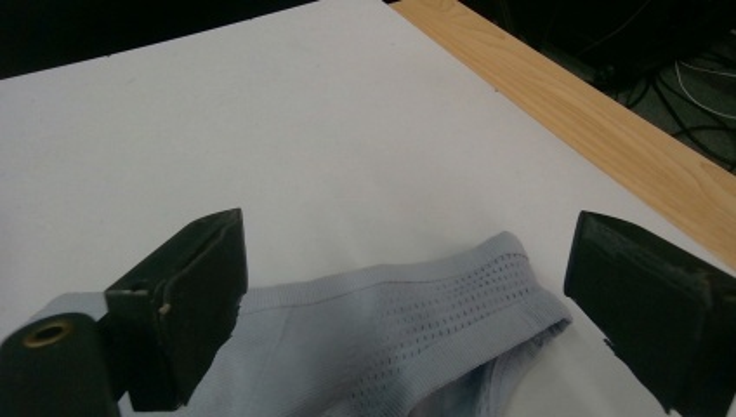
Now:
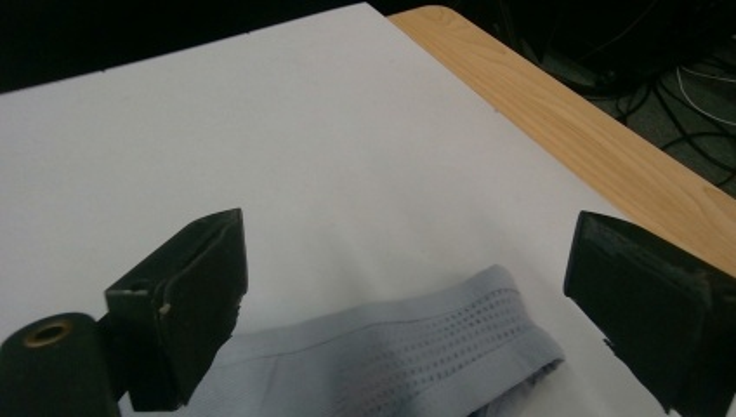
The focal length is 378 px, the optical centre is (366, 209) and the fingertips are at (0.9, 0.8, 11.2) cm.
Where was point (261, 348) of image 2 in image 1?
[277, 300]
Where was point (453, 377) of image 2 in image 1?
[463, 332]
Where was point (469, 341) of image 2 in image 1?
[478, 300]
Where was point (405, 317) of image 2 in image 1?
[415, 278]
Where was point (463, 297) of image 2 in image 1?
[473, 261]
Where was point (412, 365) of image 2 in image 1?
[422, 321]
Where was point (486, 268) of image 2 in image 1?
[496, 234]
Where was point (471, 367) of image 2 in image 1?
[479, 324]
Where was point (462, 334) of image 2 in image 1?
[471, 294]
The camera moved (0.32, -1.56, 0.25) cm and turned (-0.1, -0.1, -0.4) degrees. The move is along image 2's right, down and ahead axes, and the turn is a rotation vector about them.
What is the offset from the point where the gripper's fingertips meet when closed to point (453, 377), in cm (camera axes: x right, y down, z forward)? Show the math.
Match in image 1: (463, 332)
Lens distortion: small
With the camera's turn undone = (463, 332) rotated by (0.1, 0.1, 0.4) degrees = (463, 332)
Shift in y = 332 - 377 = -45 px
Pixels from centre = 332 - 209 = 123 px
Depth = (focal length · move down - pixels from centre · move ahead) / shift = (378 · (-1.56) - 123 · 0.25) / (-45) = (-589.68 - 30.75) / (-45) = -620.43 / (-45) = 13.8 cm
Right of the camera = (x - centre x) · depth / focal length = (453 - 366) · 13.8 / 378 = 3.2 cm
Down from the camera = (y - centre y) · depth / focal length = (377 - 209) · 13.8 / 378 = 6.1 cm
From the fingertips = (right, down, depth) - fingertips = (3.2, 6.1, 13.8) - (0.9, 0.8, 11.2) = (2.3, 5.3, 2.6) cm
Between the fingers? no
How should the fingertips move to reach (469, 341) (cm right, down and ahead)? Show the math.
Match in image 1: (478, 300)
Lens distortion: small
With the camera's turn undone = (478, 300) rotated by (0.1, 0.1, 0.4) degrees = (478, 300)
Shift in y = 300 - 341 = -41 px
Pixels from centre = 300 - 209 = 91 px
Depth = (focal length · move down - pixels from centre · move ahead) / shift = (378 · (-1.56) - 91 · 0.25) / (-41) = (-589.68 - 22.75) / (-41) = -612.43 / (-41) = 14.9 cm
Right of the camera = (x - centre x) · depth / focal length = (469 - 366) · 14.9 / 378 = 4.1 cm
Down from the camera = (y - centre y) · depth / focal length = (341 - 209) · 14.9 / 378 = 5.2 cm
From the fingertips = (right, down, depth) - fingertips = (4.1, 5.2, 14.9) - (0.9, 0.8, 11.2) = (3.2, 4.4, 3.7) cm
Between the fingers? no
